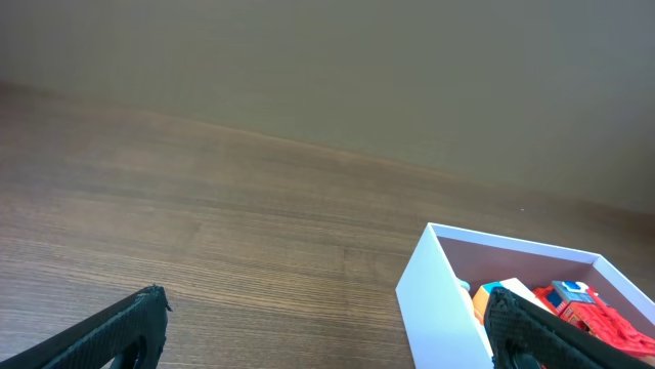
- The spot at (301,24) and the spot at (47,264): which one is nearer to the camera?
- The spot at (47,264) is closer to the camera.
- The spot at (31,160) and the spot at (477,27): which one is nearer to the camera?
- The spot at (31,160) is closer to the camera.
- Say whether the spot at (445,127) is located less than 300 millimetres from the camera that shot this.
- Nope.
- Camera distance of the spot at (123,74) in mm?
- That's 551 millimetres.
- the spot at (544,17) further than 1000 millimetres from cam
- Nope.
